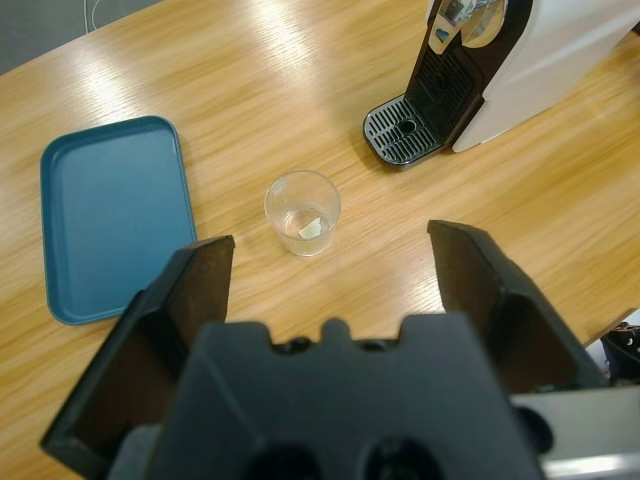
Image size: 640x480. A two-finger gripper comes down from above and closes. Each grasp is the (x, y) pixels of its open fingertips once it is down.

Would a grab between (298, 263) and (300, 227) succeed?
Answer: Yes

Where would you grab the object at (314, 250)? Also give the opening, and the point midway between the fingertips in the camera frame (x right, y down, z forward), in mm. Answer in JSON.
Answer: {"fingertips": [[299, 258], [302, 233]], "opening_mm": 28, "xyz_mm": [-28, -14, 314]}

